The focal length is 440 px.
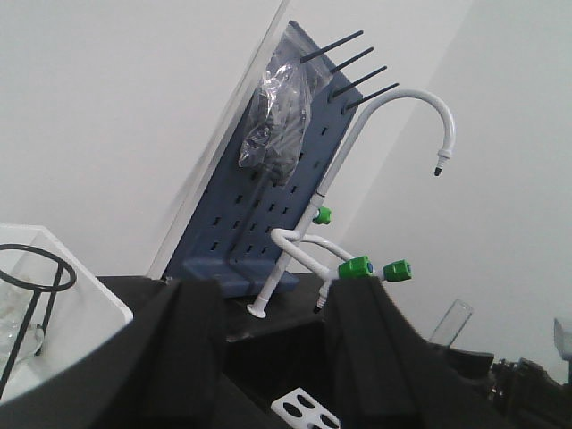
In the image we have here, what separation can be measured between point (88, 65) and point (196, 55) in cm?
17.8

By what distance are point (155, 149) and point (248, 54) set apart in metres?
0.235

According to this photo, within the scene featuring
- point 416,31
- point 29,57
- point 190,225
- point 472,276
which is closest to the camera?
point 29,57

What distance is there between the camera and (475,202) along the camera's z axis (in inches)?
51.05

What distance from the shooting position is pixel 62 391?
6.9cm

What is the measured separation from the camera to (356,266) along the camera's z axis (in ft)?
2.286

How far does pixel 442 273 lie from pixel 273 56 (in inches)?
34.48

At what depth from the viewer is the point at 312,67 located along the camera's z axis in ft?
2.822

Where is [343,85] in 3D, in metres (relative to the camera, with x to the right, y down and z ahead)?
(0.153, -0.254, 1.004)

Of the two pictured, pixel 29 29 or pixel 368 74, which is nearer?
pixel 29 29

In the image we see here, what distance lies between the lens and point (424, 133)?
140.2 cm

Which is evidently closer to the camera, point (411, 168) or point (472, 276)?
point (472, 276)

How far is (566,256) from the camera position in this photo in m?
1.169

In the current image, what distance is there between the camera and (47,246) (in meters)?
0.517

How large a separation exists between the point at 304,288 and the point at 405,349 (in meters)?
1.205

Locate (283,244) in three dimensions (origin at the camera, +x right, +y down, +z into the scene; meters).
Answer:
(0.013, 0.085, 0.781)

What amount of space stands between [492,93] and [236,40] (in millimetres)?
908

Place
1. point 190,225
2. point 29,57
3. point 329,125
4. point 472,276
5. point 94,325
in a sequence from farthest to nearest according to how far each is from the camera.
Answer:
point 472,276 > point 329,125 > point 190,225 > point 29,57 > point 94,325

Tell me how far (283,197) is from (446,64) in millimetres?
746

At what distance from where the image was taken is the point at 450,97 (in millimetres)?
1372

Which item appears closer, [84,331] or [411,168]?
[84,331]

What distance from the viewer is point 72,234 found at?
26.02 inches

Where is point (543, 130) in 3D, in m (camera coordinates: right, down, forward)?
(0.739, -0.185, 1.227)
